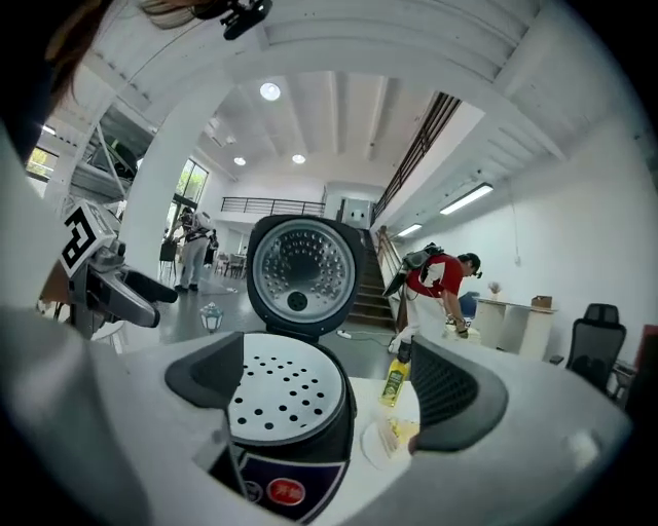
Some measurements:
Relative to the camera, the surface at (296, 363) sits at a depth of 0.9 ft.
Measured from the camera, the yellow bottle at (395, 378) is 1.1 ft away.
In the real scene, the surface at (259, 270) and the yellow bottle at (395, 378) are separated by 1.5 ft, point to point.
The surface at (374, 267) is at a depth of 12.6 ft.
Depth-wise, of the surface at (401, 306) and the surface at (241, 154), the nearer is the surface at (401, 306).
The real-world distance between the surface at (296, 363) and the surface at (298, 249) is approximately 0.8 ft.
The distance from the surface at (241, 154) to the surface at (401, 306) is 27.2 ft.
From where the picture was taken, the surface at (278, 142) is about 17.8 ft away.
